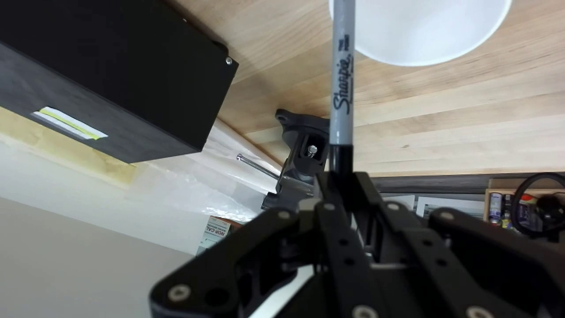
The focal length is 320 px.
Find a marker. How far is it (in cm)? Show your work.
Position in the image: (342, 88)
Opposite edges: (332, 87), (353, 87)
Size in the image = 353 - 332 = 21 px
Physical size: about 1.0 cm
Depth = focal length * physical size / size in the image = 320 * 1.0 / 21 = 15.2 cm
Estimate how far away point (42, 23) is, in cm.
28.9
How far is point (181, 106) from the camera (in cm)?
36.7
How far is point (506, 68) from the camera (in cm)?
32.3
